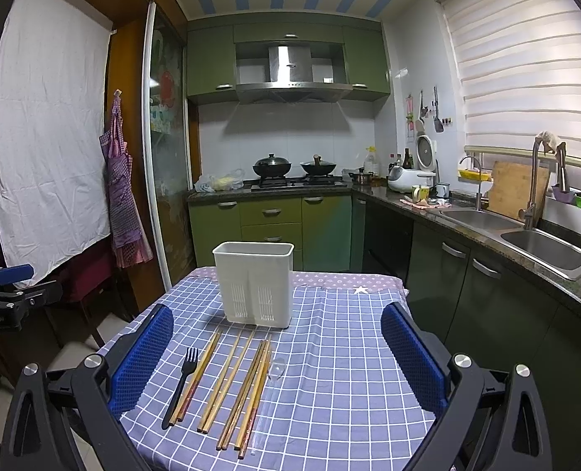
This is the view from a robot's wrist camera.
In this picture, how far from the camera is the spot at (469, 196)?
~126 centimetres

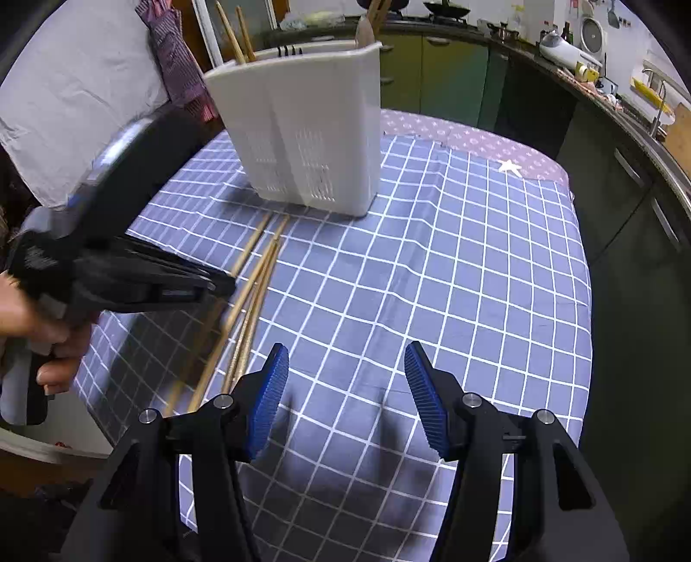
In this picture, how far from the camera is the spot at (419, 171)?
~28 centimetres

